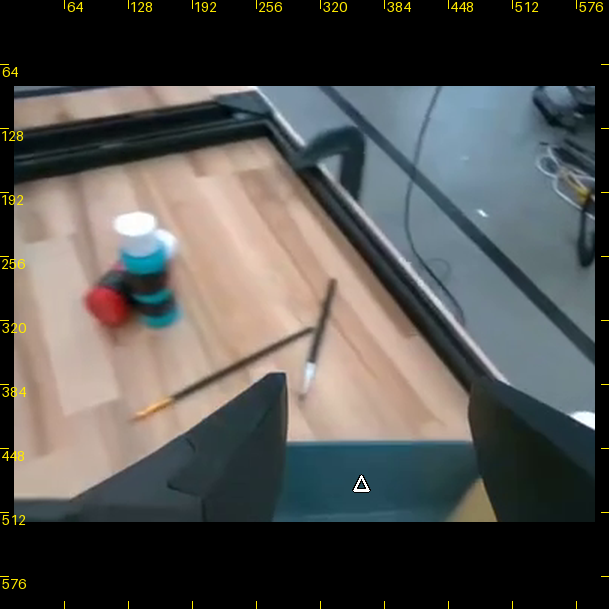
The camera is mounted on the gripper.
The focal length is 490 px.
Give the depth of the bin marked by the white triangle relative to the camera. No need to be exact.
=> 31 centimetres
